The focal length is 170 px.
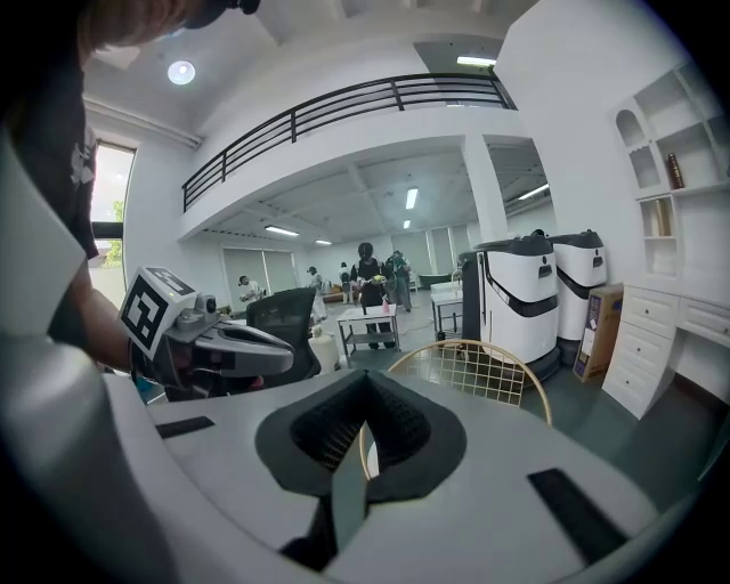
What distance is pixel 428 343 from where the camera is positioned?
2556 mm

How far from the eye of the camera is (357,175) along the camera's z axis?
2.387 m

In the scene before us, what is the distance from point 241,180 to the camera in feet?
6.703

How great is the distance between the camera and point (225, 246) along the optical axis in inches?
154.92

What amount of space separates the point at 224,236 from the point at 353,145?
442.3cm

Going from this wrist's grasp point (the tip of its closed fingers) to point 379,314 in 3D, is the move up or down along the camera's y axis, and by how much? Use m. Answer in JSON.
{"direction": "down", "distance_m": 0.252}

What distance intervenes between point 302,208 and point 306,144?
1.952 metres

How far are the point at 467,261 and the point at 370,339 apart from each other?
57.58 inches

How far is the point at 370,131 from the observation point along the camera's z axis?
159.2cm

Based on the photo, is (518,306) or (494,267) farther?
(494,267)

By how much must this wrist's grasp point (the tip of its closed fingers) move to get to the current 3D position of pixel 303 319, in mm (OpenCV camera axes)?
(-377, 139, 911)

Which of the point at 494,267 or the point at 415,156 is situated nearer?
the point at 494,267

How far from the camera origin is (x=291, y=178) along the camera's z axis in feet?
6.538

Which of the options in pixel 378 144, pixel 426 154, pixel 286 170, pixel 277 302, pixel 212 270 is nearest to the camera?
pixel 277 302

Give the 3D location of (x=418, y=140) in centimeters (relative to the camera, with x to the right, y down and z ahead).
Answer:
(58.2, -167.3, 155.8)

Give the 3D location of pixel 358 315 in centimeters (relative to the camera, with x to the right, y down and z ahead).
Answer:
(-9.8, 33.9, 217.0)

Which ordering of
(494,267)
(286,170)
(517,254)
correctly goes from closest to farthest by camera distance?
(517,254)
(494,267)
(286,170)

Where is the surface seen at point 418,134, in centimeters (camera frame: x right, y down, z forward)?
(57.7, -173.6, 151.0)

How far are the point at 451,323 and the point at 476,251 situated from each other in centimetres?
165.9

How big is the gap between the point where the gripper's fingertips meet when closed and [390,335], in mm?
2168

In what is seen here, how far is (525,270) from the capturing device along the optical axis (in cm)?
84.7

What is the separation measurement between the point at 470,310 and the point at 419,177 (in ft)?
9.482

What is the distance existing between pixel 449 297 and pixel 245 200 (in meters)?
3.310

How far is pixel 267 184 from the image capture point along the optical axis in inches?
77.89

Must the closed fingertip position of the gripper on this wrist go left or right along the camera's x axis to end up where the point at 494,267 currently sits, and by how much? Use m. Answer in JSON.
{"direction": "right", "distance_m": 0.884}

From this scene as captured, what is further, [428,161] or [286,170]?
[428,161]

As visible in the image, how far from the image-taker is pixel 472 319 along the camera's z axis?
4.346 feet
